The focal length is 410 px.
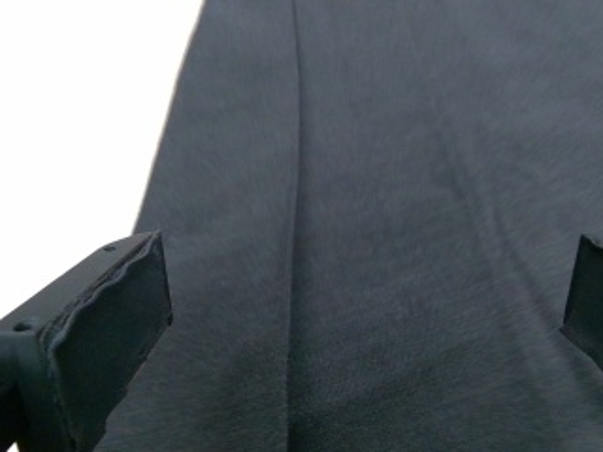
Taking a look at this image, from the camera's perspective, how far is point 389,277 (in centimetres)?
14.8

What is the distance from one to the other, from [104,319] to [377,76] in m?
0.162

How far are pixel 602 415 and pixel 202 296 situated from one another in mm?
138

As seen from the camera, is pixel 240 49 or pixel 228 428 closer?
pixel 228 428

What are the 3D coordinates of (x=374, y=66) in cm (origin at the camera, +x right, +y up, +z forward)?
(3.5, 7.6, 19.4)

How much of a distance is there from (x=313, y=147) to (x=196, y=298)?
0.077 m

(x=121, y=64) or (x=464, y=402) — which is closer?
(x=464, y=402)

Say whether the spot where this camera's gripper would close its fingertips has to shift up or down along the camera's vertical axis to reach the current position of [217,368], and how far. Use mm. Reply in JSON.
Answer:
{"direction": "down", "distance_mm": 39}

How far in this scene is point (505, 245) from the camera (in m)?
0.151

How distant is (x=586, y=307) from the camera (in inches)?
3.27

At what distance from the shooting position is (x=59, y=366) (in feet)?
0.205

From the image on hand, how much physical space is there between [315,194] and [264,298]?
46mm

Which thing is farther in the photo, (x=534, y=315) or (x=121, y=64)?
(x=121, y=64)

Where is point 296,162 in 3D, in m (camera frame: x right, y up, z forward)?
(-0.002, 0.026, 0.171)

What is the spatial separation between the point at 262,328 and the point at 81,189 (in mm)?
93

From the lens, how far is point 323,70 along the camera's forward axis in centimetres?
19.3

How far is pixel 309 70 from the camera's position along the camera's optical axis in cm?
19.3

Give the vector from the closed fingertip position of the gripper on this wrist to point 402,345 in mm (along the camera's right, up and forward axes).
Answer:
(17, -33, 24)

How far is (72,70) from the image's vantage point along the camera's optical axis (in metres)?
0.195

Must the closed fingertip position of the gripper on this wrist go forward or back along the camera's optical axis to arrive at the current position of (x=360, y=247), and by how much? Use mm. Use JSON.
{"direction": "forward", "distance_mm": 41}

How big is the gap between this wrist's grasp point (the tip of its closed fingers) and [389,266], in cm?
4.1

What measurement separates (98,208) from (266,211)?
0.065 meters

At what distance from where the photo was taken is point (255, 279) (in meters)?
0.148

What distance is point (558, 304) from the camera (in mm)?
141

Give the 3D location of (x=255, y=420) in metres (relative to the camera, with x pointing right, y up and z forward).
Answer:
(-0.014, -0.061, 0.128)
